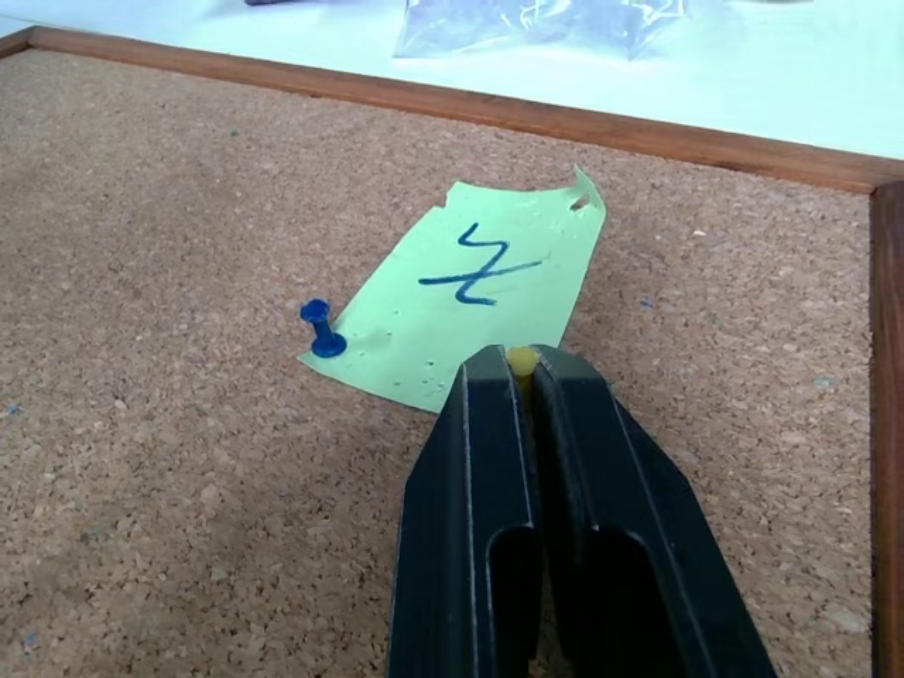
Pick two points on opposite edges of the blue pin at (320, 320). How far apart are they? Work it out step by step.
Real span ≈ 1.3 cm
Edge pixels: (313, 300), (332, 356)
Span in pixels = sqrt((332 - 313)^2 + (356 - 300)^2) = 59 px
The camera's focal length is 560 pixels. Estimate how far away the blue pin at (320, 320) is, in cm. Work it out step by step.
Distance from the camera = focal length * real span / span in pixels = 560 * 1.3 / 59 = 12.3 cm
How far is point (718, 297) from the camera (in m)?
0.125
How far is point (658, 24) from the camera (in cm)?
25.7
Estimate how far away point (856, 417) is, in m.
0.102
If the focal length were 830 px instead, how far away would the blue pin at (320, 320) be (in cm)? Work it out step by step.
Distance from the camera = focal length * real span / span in pixels = 830 * 1.3 / 59 = 18.3 cm
